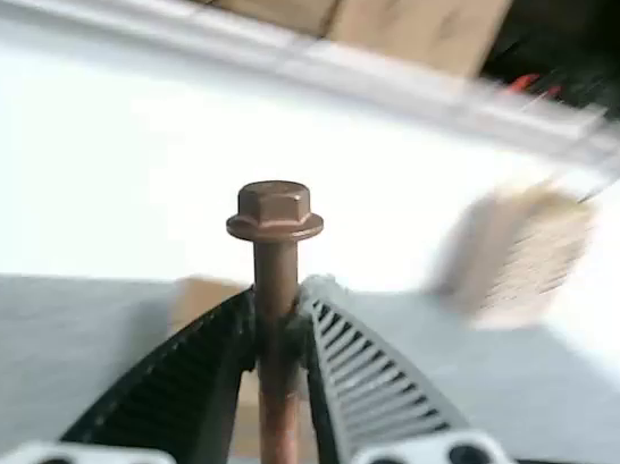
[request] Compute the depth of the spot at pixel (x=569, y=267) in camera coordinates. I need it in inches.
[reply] Estimated at 27.7 inches.
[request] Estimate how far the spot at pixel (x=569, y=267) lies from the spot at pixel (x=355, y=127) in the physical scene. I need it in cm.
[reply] Around 36.8 centimetres.
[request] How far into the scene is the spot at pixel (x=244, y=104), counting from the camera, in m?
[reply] It's roughly 0.492 metres from the lens.
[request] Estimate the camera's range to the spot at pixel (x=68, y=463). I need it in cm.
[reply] Estimated at 7.2 centimetres.
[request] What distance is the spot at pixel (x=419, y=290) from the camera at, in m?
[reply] It's about 0.717 metres away.
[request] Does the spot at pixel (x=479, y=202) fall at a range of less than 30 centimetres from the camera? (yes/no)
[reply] no
